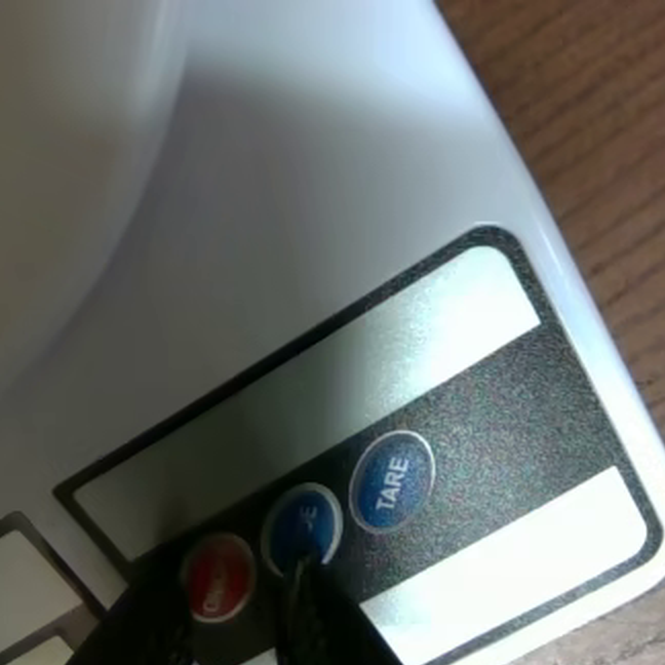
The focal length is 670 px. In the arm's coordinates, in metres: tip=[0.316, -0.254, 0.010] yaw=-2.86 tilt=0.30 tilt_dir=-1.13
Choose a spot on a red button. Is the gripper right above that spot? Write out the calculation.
Red button: pixel (218, 581)
Spot straight below the gripper: (231, 603)
Gap right in the image ≈ -0.002 m
Gap up in the image ≈ 0.004 m
Image right, in the arm's axes = (cos(yaw), sin(yaw)) = (cos(-2.86), sin(-2.86)) = (-0.961, -0.278)
Image up, in the arm's axes = (-sin(yaw), cos(yaw)) = (0.278, -0.961)
Move = gap right × image right + gap up × image up = -0.002 × (-0.961, -0.278) + 0.004 × (0.278, -0.961) = (0.003, -0.003) m
Target = tip + move = (0.316, -0.254) + (0.003, -0.003) = (0.319, -0.257) m
Length of the move = √(0.003² + (-0.003)²) = 0.004 m
Lined up (within 0.02 m)? 0.004 < 0.02, so yes
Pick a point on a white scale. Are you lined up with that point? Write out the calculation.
White scale: pixel (460, 370)
Spot straight below the gripper: (231, 603)
Gap right in the image ≈ 0.030 m
Gap up in the image ≈ 0.035 m
Image right, in the arm's axes = (cos(yaw), sin(yaw)) = (cos(-2.86), sin(-2.86)) = (-0.961, -0.278)
Image up, in the arm's axes = (-sin(yaw), cos(yaw)) = (0.278, -0.961)
Move = gap right × image right + gap up × image up = 0.030 × (-0.961, -0.278) + 0.035 × (0.278, -0.961) = (-0.019, -0.042) m
Target = tip + move = (0.316, -0.254) + (-0.019, -0.042) = (0.297, -0.296) m
Length of the move = √((-0.019)² + (-0.042)²) = 0.046 m
Lined up (within 0.02 m)? 0.046 ≥ 0.02, so no
